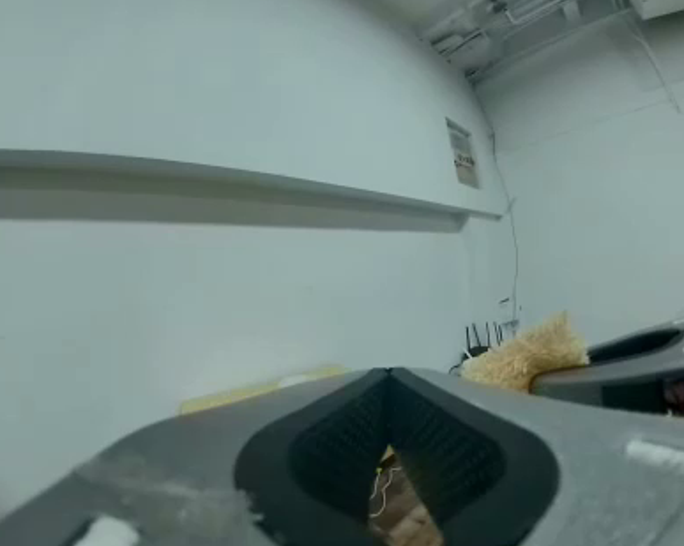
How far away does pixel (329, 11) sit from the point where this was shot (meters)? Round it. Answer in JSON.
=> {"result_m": 1.06}
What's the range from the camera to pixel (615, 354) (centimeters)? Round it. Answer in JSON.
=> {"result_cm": 12}
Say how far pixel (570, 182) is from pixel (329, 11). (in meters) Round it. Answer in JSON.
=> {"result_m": 2.19}
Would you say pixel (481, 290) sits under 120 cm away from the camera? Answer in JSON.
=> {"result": false}
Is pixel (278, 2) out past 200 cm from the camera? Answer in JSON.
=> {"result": false}
